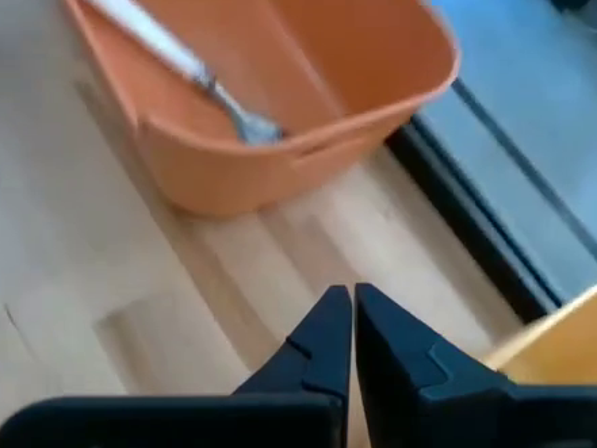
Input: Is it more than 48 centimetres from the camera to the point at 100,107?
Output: no
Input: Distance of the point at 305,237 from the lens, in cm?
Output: 22.5
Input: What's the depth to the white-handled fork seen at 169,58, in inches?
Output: 9.2
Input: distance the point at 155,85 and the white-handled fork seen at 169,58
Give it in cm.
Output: 1.6
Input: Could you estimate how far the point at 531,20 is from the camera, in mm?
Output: 2147
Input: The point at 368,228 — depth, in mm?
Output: 240
